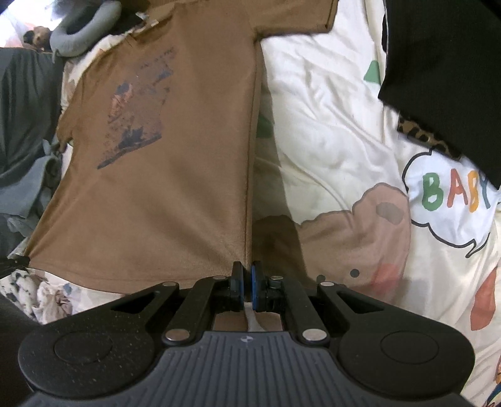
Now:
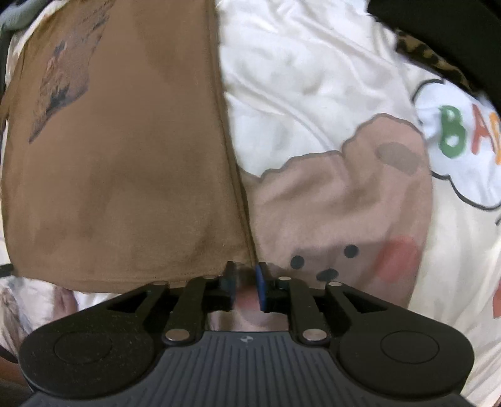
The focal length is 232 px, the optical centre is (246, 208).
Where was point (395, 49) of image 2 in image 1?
[397, 130]
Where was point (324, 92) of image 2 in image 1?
[344, 167]
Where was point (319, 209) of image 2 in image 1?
[336, 246]
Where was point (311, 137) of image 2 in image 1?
[333, 200]
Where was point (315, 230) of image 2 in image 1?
[333, 259]
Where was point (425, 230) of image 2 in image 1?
[405, 260]
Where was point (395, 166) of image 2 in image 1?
[387, 218]
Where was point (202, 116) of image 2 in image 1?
[264, 182]
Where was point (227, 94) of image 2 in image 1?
[280, 166]
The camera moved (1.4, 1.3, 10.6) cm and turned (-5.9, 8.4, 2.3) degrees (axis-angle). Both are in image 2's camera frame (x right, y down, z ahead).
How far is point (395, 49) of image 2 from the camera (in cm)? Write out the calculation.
In image 1: (397, 130)
Lens distortion: too large to triangulate
Estimated depth ~ 13.1 cm
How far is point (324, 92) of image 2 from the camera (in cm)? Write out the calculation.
In image 1: (344, 167)
Lens distortion: too large to triangulate
Estimated depth ~ 15.9 cm
